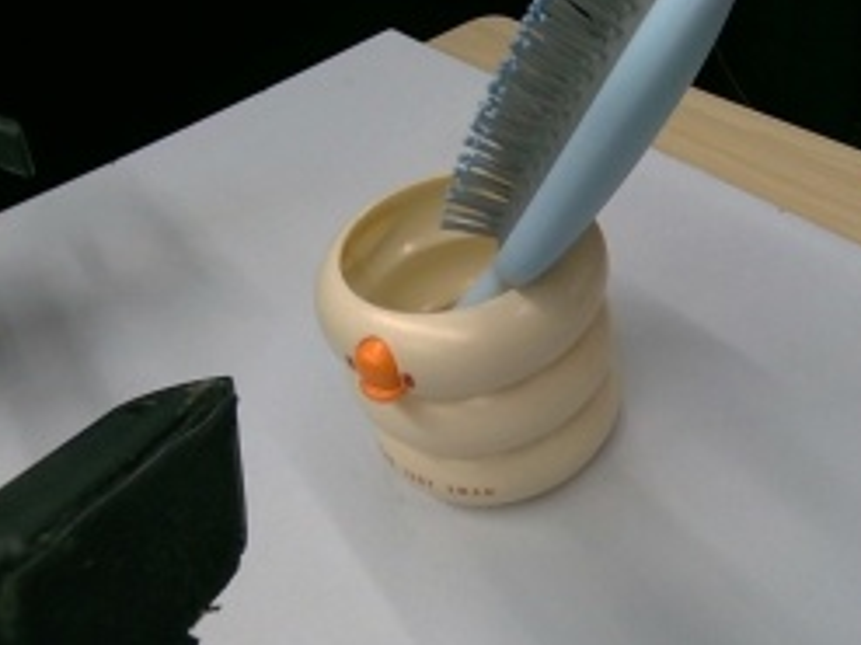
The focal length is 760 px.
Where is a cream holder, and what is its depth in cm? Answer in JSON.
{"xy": [482, 381], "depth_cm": 23.9}
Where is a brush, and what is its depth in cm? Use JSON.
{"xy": [632, 5], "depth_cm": 17.4}
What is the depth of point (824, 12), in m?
1.29
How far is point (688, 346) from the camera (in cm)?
34.1
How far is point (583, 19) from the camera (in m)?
0.18
